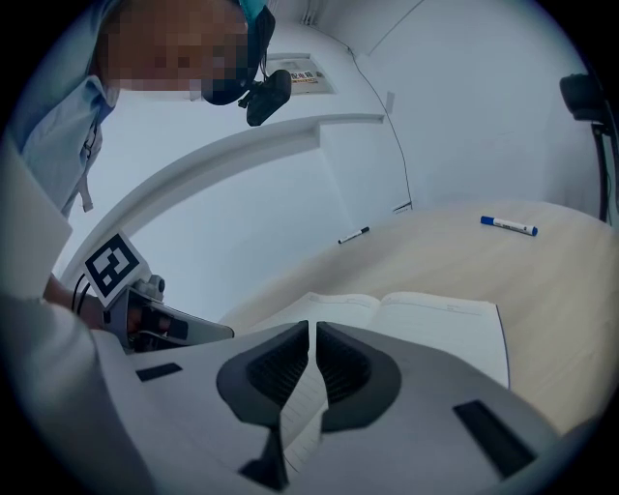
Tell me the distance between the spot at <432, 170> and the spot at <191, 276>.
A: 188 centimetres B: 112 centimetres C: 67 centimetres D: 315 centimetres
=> A
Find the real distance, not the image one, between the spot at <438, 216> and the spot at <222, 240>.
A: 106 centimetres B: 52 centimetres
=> A
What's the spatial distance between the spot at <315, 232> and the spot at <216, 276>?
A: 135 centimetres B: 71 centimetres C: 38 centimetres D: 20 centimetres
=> B
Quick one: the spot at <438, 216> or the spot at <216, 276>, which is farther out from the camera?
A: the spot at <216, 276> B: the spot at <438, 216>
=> A
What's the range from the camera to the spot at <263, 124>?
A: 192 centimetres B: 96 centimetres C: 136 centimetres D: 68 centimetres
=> D
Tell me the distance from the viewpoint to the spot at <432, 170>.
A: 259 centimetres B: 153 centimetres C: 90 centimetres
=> C
